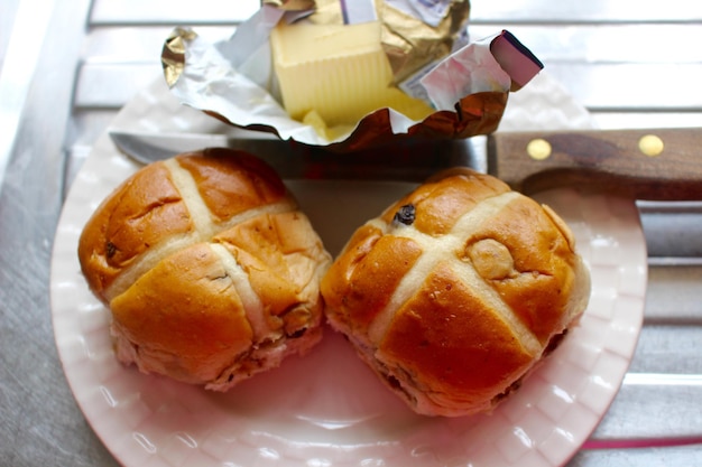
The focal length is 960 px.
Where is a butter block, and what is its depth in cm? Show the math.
Position in the image: (336, 74)
Opposite edges: (271, 48), (432, 111)
Size in the image = √((432 - 271)² + (111 - 48)²) = 173 px
Actual size ≈ 6.0 cm
Distance from the camera = focal length × actual size / size in the image = 960 × 6.0 / 173 = 33.3 cm
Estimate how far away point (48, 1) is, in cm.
39.8
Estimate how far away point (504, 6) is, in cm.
39.3
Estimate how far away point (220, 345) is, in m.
0.29
